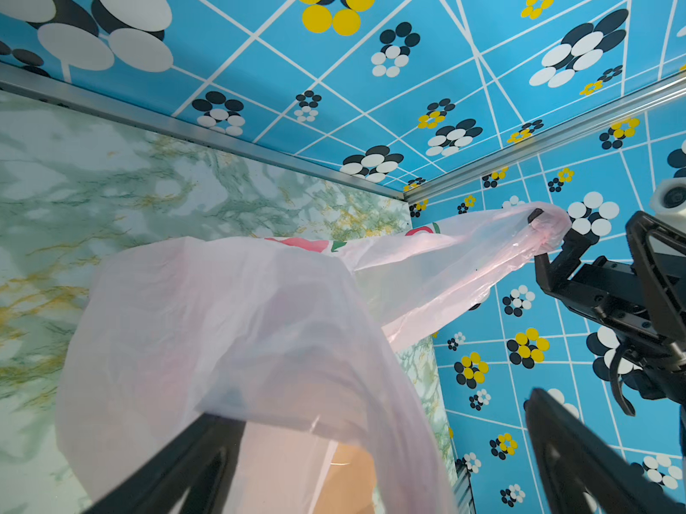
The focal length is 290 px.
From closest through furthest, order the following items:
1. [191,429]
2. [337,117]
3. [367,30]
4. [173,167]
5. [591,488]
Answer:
[591,488], [191,429], [367,30], [173,167], [337,117]

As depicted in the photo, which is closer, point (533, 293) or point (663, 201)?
point (663, 201)

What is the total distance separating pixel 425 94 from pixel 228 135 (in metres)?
0.334

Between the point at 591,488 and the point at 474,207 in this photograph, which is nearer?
the point at 591,488

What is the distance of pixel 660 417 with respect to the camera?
0.497 metres

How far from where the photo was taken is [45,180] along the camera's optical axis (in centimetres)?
33.1

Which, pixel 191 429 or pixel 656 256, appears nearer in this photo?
pixel 191 429

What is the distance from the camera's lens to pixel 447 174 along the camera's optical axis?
0.763 m

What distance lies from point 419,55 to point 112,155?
401 millimetres

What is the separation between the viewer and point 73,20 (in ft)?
1.012

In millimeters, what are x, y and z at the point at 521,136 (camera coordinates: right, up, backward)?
(423, 266, -613)

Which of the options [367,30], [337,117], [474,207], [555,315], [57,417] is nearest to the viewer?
[57,417]

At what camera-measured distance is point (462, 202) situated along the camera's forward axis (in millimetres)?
765

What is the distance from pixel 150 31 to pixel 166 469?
1.310 feet

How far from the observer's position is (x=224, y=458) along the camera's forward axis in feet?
0.301

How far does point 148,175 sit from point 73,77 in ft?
0.399

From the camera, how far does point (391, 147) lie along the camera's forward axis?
60.1 centimetres

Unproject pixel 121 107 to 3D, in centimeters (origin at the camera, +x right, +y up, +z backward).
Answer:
(-27.5, 17.8, -39.8)

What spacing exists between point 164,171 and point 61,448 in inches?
10.97

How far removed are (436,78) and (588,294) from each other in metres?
0.354

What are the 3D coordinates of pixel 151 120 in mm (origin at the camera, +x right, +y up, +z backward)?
(-252, 173, -418)

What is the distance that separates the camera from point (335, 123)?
0.504 m

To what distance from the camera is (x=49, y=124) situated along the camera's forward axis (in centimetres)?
33.9
